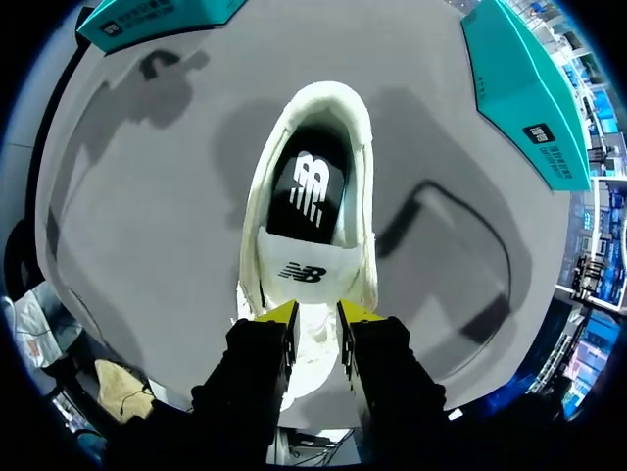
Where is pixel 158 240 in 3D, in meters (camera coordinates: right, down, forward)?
(-0.193, 0.018, 0.197)

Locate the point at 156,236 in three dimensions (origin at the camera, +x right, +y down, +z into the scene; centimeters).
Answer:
(-19.6, 1.3, 19.6)

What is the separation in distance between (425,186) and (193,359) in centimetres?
38.6

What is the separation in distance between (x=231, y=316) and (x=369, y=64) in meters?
0.354

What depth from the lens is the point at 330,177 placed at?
167 mm

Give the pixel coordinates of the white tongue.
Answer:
(305, 270)

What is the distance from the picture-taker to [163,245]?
198mm

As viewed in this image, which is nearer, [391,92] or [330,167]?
[330,167]

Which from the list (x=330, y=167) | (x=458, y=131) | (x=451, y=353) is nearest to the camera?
(x=330, y=167)

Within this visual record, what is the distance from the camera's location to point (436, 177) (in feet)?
0.722

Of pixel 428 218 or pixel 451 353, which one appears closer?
pixel 428 218

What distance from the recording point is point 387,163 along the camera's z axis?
0.214 metres

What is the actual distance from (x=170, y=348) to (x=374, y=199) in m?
0.346

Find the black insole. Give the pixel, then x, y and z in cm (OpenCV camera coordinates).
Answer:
(313, 187), at (-0.3, -3.1, 16.8)

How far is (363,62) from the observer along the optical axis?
0.656 feet

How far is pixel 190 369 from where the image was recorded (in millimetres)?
213

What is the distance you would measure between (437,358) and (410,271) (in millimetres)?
186

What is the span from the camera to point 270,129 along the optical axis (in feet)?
0.656

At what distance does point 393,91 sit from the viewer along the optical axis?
20.7 centimetres
